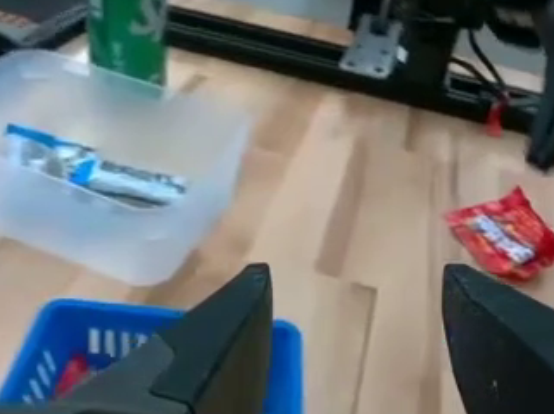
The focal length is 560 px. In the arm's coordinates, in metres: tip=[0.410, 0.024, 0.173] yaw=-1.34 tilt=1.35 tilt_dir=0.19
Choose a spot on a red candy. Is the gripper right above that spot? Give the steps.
Red candy: at (506, 235)
Where the gripper would land: below the picture
Gap right in the picture ≈ 0.166 m
Gap up in the picture ≈ 0.252 m
Picture right, in the arm's axes = (cos(yaw), sin(yaw)) = (cos(-1.34), sin(-1.34)) = (0.229, -0.973)
Picture up, in the arm's axes = (-sin(yaw), cos(yaw)) = (0.973, 0.229)
Move = gap right × picture right + gap up × picture up = 0.166 × (0.229, -0.973) + 0.252 × (0.973, 0.229) = (0.283, -0.104) m
Goal = tip + move = (0.410, 0.024) + (0.283, -0.104) = (0.693, -0.080) m
Length of the move = √(0.283² + (-0.104)²) = 0.302 m
Lined up (within 0.02 m)? 0.302 ≥ 0.02, so no
